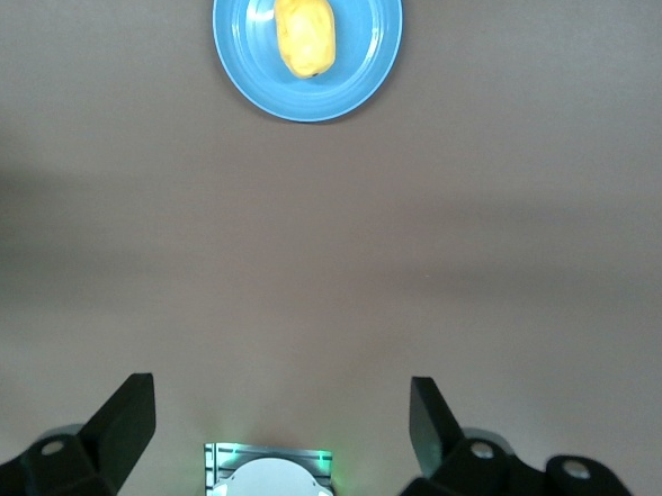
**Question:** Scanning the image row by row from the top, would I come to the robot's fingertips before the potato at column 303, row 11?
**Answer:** No.

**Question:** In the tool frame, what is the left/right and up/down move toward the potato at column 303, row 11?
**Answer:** Go 2 mm right and 240 mm up.

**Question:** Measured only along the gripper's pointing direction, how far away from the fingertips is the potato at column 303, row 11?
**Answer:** Looks like 292 mm.

